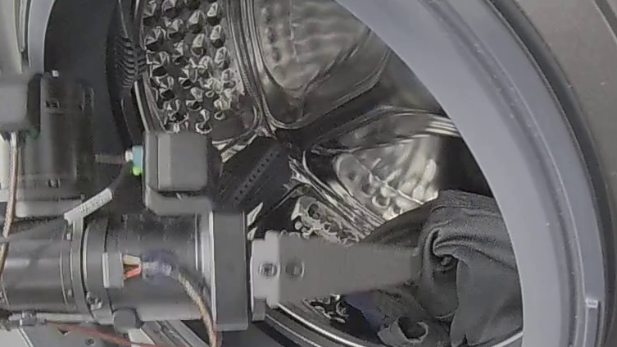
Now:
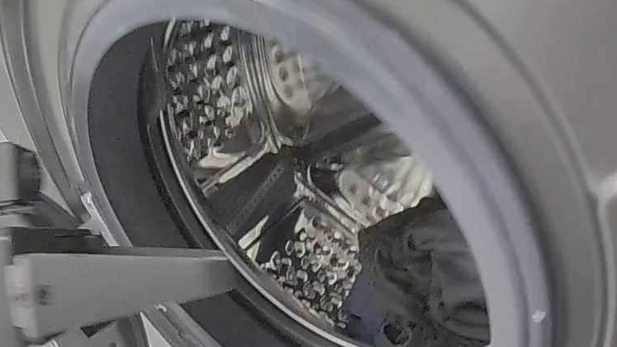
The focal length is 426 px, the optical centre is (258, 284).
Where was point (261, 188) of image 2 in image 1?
[253, 173]
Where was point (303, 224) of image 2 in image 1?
[299, 212]
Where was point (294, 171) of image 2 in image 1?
[288, 156]
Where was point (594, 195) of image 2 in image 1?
out of view
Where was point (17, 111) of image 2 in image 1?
out of view
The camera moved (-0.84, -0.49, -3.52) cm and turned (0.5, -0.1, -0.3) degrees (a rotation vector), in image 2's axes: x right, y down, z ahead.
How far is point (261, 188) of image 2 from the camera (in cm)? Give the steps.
In image 1: (253, 173)
Lens distortion: small
With the camera's turn undone = (253, 173) rotated by (-0.5, 0.1, 0.3) degrees = (254, 177)
Disparity in y = 177 − 188 = -11 px
Pixels from centre = 177 − 284 = -107 px
Depth = (focal length × move down − pixels from centre × move ahead) ÷ disparity = (426 × (-0.49) − (-107) × (-3.52)) ÷ (-11) = (-208.74 − 376.64) ÷ (-11) = -585.38 ÷ (-11) = 53.2 cm
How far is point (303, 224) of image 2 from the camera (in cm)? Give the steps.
In image 1: (299, 212)
Lens distortion: small
With the camera's turn undone = (299, 212) rotated by (-0.5, 0.1, 0.3) degrees = (300, 216)
Disparity in y = 216 − 224 = -8 px, too small to triangulate
Depth ≈ 60.3 cm
